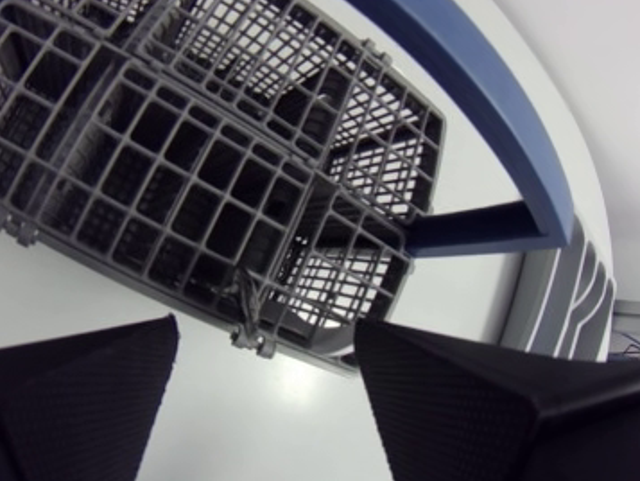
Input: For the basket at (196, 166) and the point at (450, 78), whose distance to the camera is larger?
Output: The basket at (196, 166).
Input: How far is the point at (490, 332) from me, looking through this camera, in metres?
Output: Approx. 0.435 m.
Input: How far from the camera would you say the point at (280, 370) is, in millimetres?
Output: Approx. 292 mm.
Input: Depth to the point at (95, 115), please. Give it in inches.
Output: Approx. 4.7 in.
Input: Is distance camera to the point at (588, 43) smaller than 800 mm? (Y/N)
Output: Y.
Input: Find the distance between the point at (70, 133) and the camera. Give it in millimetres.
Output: Approx. 117 mm.
